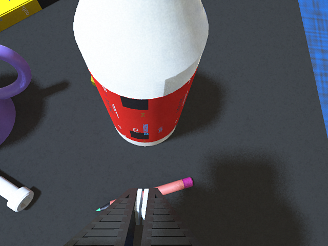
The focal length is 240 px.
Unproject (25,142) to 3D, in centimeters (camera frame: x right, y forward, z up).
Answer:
(-12.7, 21.9, -1.8)

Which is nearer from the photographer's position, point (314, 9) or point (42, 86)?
point (42, 86)

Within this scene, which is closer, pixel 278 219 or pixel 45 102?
pixel 278 219

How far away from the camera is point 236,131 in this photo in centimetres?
23.4

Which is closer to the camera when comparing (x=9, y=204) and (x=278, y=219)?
(x=9, y=204)

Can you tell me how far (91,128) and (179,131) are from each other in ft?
0.278

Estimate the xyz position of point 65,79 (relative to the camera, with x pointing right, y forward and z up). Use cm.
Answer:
(-10.0, 24.1, 4.5)

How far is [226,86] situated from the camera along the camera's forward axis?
249 mm

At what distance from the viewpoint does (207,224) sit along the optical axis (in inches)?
8.10

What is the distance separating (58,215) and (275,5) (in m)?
0.327

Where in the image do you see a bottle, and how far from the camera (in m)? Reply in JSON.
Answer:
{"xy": [142, 60], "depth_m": 0.096}

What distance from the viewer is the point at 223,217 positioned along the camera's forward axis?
20.8 centimetres

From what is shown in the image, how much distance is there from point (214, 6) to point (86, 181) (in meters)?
0.242

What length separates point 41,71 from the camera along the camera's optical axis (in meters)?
0.242

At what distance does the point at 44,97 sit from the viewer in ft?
0.766

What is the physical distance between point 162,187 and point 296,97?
169 mm

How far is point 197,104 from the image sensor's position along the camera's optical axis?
241 millimetres

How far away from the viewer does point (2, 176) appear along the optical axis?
208 millimetres
